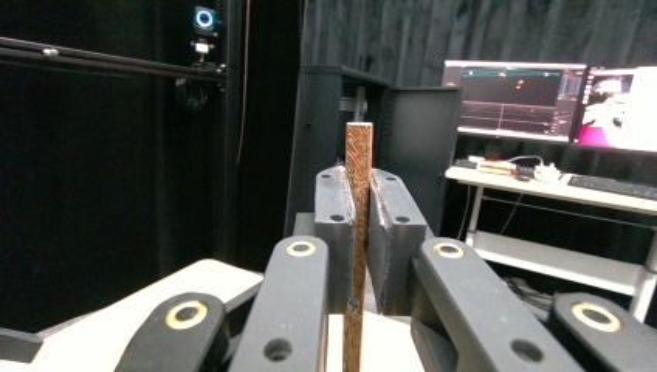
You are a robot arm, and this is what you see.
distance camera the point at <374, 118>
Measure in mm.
2047
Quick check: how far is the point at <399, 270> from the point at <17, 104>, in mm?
1133
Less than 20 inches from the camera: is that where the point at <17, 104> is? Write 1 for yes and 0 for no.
0
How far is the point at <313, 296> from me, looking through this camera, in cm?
5.7
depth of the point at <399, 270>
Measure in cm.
8.0
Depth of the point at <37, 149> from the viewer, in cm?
90.1
